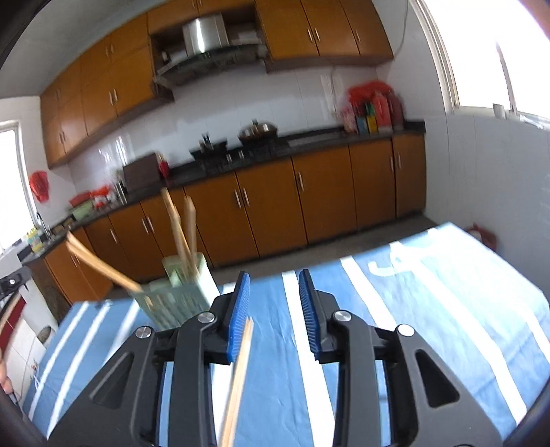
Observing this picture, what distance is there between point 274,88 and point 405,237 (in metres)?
1.63

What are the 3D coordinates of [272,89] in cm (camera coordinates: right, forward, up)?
(-1.7, 158.4, 116.2)

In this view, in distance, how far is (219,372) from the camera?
0.826ft

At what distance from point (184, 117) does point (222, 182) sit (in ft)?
2.83

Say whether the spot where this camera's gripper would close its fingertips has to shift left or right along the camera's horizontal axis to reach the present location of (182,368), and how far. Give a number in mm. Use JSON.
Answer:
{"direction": "left", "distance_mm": 31}

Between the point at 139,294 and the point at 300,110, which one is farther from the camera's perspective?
the point at 300,110

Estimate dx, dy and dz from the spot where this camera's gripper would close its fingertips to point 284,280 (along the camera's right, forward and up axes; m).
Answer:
(0.019, 0.297, -0.080)

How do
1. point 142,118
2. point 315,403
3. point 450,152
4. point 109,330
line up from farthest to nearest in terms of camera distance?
point 142,118 > point 450,152 > point 109,330 > point 315,403

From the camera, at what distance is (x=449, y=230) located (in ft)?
1.38

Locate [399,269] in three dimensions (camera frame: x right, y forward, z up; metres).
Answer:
(0.250, 0.366, -0.093)

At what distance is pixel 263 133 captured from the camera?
138.8cm

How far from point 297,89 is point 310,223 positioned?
3.901 ft

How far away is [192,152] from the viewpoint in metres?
1.42

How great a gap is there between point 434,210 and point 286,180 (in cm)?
129.8

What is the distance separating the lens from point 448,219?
4.207 ft

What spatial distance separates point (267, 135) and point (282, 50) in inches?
27.15

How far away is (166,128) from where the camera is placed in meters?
1.61

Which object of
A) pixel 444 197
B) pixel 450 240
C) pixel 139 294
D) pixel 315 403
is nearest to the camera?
pixel 315 403

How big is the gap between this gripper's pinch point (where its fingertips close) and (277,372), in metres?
0.20

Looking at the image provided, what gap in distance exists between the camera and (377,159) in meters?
1.35

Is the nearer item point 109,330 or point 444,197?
point 109,330

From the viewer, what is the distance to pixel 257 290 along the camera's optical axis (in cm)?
41.2

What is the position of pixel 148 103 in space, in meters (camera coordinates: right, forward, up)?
(-1.004, 1.272, 0.953)

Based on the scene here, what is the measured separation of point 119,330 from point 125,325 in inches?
0.89

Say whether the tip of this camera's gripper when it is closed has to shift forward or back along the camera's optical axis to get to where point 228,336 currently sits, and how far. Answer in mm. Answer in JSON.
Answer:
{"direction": "back", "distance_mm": 58}

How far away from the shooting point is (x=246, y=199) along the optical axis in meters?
1.38
